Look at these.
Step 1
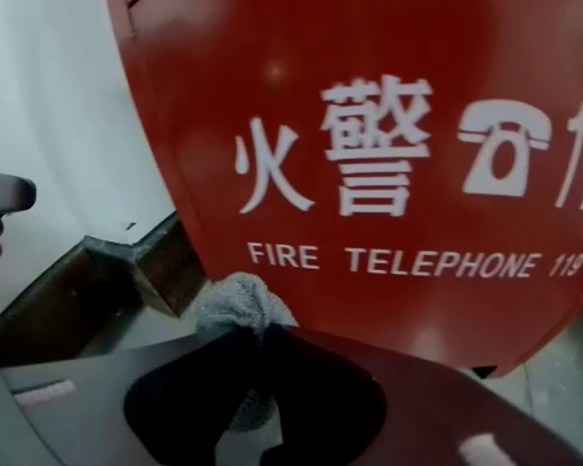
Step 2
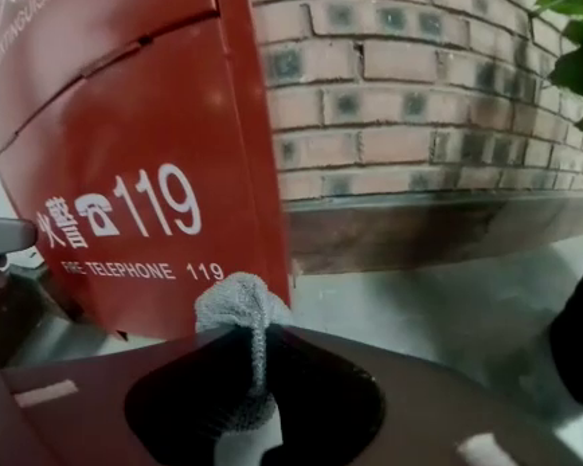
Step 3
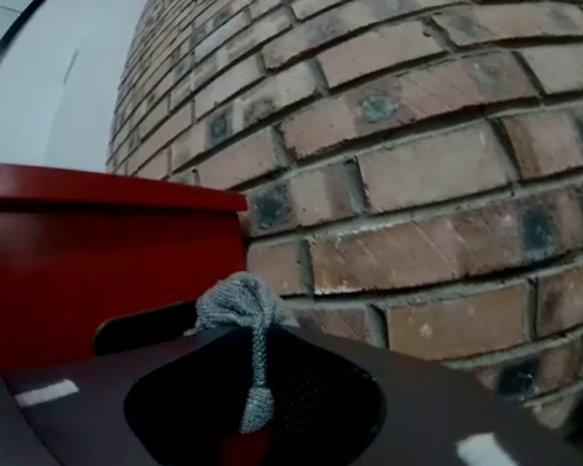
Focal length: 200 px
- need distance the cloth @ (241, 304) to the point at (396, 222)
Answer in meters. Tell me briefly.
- About 0.123m.
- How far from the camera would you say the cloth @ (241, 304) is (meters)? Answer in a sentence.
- I'd estimate 0.103m.
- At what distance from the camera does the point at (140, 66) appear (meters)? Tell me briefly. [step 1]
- Approximately 0.070m.
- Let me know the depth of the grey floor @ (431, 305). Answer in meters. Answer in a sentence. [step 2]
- I'd say 0.334m.
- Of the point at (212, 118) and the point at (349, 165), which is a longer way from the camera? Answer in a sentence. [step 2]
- The point at (349, 165), it's more distant.
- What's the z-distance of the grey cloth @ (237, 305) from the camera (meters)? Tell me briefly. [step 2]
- Around 0.102m.
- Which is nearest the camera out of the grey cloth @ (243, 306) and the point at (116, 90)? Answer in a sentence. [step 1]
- That's the grey cloth @ (243, 306).
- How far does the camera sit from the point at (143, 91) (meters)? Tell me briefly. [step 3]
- About 0.335m from the camera.
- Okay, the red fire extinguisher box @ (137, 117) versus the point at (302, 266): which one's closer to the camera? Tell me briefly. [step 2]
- The red fire extinguisher box @ (137, 117), it seems.
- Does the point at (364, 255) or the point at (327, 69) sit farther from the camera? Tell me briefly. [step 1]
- The point at (364, 255), by depth.
